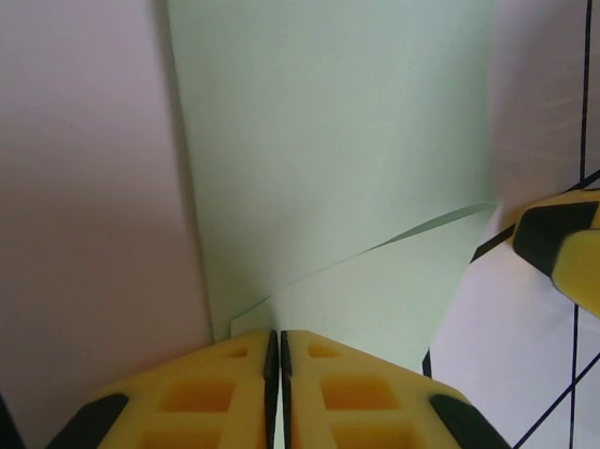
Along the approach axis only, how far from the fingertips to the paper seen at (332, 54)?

2.6 cm

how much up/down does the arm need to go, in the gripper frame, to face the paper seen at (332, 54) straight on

5.9 cm up

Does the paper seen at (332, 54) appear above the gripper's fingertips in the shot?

yes

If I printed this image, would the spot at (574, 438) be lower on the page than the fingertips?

yes

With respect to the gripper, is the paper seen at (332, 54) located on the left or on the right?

right

